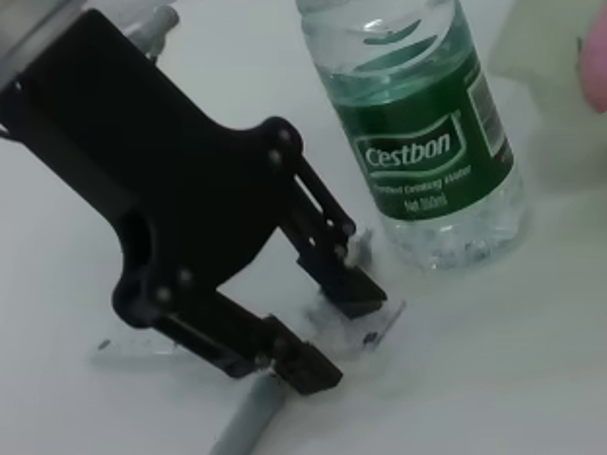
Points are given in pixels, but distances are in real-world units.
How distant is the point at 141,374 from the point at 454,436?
156 millimetres

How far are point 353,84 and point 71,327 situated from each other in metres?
0.199

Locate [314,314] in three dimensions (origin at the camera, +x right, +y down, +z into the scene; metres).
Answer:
(0.004, 0.034, 0.471)

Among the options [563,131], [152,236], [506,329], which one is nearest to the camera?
[152,236]

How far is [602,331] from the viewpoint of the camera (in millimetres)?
402

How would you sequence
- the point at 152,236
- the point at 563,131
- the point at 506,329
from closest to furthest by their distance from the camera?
the point at 152,236, the point at 506,329, the point at 563,131

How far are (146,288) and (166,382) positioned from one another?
0.126m

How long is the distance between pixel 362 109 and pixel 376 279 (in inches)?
3.32

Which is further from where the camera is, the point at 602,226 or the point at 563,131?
the point at 563,131

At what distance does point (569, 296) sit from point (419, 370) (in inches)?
2.40

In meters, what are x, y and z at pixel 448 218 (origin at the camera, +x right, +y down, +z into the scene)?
(0.056, -0.003, 0.454)

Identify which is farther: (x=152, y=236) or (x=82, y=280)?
(x=82, y=280)

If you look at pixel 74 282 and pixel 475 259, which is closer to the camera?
pixel 475 259

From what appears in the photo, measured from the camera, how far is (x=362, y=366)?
1.445 ft

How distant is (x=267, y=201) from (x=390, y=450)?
0.304ft

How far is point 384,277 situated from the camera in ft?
1.583

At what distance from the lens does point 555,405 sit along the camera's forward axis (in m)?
0.382

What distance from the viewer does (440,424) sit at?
397 mm

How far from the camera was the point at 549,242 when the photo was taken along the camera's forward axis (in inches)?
18.04

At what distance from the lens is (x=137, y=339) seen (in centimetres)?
51.8

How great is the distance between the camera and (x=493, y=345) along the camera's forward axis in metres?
0.420

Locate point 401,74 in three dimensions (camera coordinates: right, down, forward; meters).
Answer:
(0.035, -0.055, 0.419)

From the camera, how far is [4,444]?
19.38 inches
